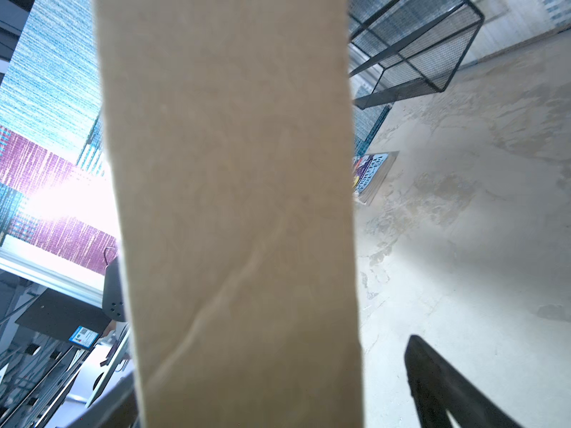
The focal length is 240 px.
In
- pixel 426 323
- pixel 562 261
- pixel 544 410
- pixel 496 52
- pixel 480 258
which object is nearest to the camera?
pixel 544 410

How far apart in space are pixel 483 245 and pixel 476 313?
3.21 inches

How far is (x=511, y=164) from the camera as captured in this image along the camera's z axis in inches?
12.36

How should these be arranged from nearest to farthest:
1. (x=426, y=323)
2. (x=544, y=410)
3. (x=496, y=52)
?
(x=544, y=410)
(x=426, y=323)
(x=496, y=52)

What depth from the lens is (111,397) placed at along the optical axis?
66mm

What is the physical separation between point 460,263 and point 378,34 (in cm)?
55.9

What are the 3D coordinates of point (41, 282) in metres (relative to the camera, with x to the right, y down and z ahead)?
(-0.748, 0.196, 0.770)

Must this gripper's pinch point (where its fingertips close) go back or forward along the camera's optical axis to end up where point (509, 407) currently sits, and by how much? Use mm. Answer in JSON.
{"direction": "forward", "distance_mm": 121}

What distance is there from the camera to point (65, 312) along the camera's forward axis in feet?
2.767

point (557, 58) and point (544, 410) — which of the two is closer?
point (544, 410)

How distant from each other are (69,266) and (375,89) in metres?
1.099

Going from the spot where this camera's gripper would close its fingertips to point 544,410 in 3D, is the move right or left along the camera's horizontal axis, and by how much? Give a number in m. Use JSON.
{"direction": "right", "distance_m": 0.215}

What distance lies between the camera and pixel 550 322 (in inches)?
8.49

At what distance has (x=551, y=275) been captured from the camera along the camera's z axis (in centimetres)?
22.9

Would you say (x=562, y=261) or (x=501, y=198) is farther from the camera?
(x=501, y=198)

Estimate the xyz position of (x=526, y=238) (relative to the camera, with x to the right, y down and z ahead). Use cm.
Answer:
(27.1, 2.6, 26.1)

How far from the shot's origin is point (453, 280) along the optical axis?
314 mm

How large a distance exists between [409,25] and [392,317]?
564 mm

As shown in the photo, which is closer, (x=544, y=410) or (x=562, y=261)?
(x=544, y=410)

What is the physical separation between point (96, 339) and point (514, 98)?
1273 mm

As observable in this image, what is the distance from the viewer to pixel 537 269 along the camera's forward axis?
0.789 ft

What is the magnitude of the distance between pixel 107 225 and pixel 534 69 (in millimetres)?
1044

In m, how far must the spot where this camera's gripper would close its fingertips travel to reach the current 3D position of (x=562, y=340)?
0.270

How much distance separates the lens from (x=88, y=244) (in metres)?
0.773

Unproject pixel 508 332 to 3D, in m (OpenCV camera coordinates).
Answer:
(0.228, 0.114, 0.239)

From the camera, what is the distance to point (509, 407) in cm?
21.6

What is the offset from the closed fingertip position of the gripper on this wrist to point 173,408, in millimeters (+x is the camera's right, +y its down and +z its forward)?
(-28, -8, -39)
